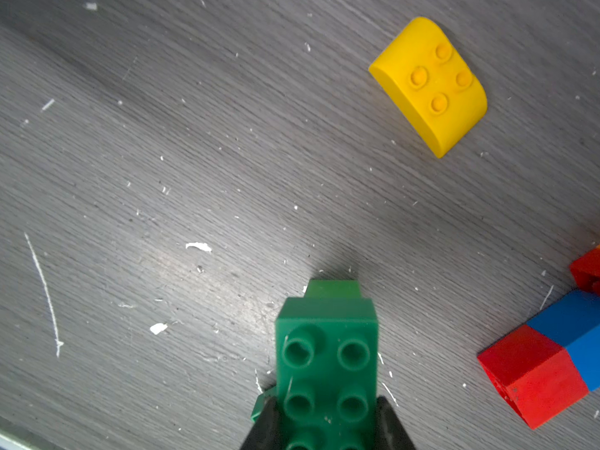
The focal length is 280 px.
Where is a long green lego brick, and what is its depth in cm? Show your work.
Position in the image: (325, 328)
Edges: (276, 389), (375, 389)
Size in pixels = 375 − 276 = 99 px
True size ≈ 2.9 cm
Depth = focal length × true size / size in pixels = 280 × 2.9 / 99 = 8.2 cm
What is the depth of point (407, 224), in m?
0.172
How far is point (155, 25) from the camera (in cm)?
15.5
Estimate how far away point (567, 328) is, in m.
0.155
